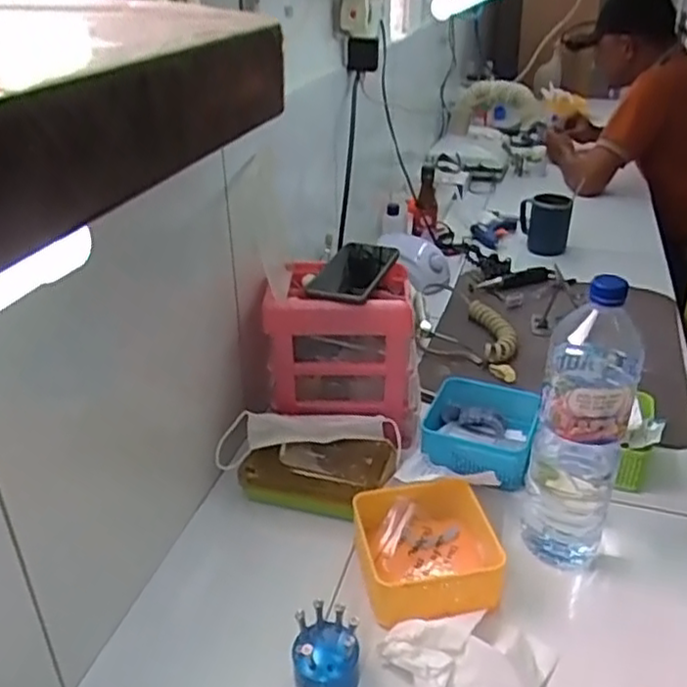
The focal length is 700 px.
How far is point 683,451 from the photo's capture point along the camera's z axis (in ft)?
2.956

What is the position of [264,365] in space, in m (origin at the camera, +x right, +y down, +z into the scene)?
(-0.098, 0.027, 0.869)

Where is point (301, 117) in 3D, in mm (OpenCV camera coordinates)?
(-68, -368, 1141)

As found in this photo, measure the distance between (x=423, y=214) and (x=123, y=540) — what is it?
96.6cm

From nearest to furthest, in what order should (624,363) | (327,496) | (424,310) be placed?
(624,363), (327,496), (424,310)

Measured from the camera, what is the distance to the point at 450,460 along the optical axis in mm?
857

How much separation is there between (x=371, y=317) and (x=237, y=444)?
220 mm

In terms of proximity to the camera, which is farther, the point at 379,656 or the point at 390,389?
the point at 390,389

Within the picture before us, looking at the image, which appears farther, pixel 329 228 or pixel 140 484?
pixel 329 228

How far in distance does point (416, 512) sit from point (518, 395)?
23.3cm

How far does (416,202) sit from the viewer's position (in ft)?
4.964

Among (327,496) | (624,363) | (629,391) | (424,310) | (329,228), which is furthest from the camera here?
(329,228)

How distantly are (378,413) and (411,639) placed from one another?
0.318 m

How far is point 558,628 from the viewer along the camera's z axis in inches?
26.69

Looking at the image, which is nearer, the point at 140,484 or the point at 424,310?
the point at 140,484

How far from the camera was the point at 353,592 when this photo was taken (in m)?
0.784

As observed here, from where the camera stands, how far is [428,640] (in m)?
0.627

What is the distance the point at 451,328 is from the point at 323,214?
12.80 inches

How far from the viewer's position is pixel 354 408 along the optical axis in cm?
88.5

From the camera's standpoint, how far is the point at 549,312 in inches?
46.77

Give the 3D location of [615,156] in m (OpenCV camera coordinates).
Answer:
(0.735, -0.507, 1.895)

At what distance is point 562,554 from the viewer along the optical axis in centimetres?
75.0

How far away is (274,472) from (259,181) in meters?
0.355
